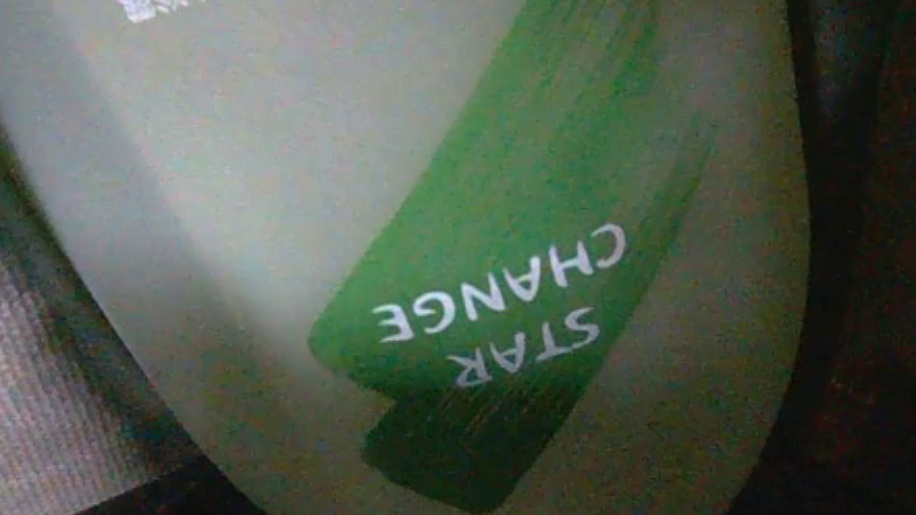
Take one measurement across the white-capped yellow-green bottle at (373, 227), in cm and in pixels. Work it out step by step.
True span: about 8.2 cm
Opposite edges: (52, 227), (806, 227)
Span in the image = 806 - 52 = 754 px
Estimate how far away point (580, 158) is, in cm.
7.8
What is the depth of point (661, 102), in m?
0.079
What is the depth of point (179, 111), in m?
0.075
